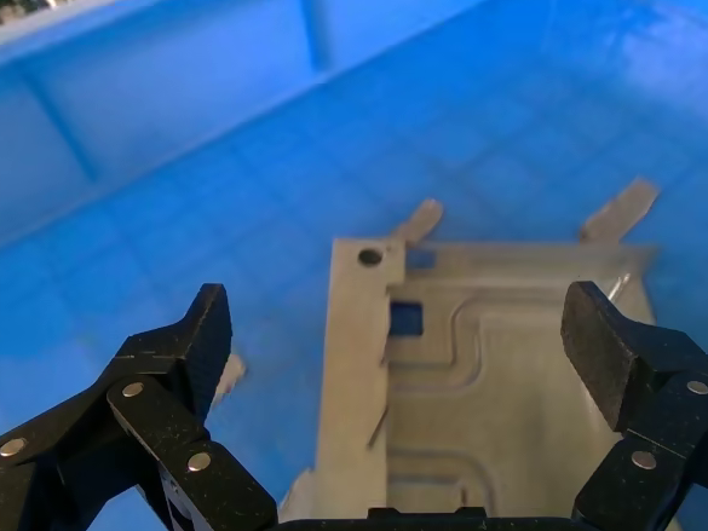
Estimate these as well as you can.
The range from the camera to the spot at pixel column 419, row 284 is 24 cm.
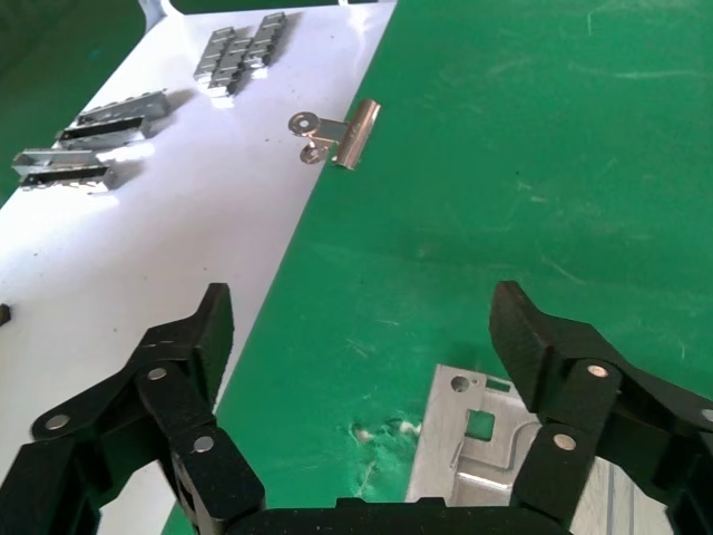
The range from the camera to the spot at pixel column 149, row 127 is 62 cm.
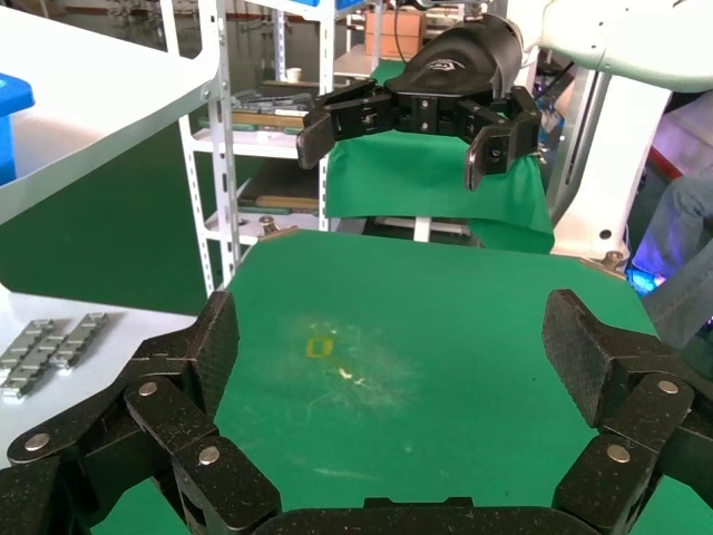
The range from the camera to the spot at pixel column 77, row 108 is 47 cm.
